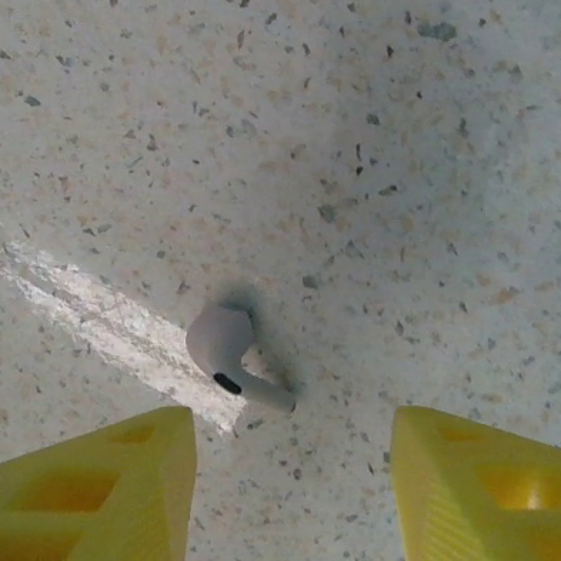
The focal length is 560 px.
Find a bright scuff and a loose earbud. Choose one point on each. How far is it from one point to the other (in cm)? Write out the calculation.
Bright scuff: at (97, 311), depth ≈ 14.4 cm
Loose earbud: at (227, 354), depth ≈ 13.1 cm
Offset in the image plane ≈ 3.6 cm
Depth offset = 14.4 - 13.1 = 1.3 cm
Distance = sqrt(offset in the image plane^2 + depth offset^2) = sqrt(3.6^2 + 1.3^2) = 3.8 cm
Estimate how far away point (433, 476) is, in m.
0.067
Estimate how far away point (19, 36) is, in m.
0.127
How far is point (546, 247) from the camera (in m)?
0.120
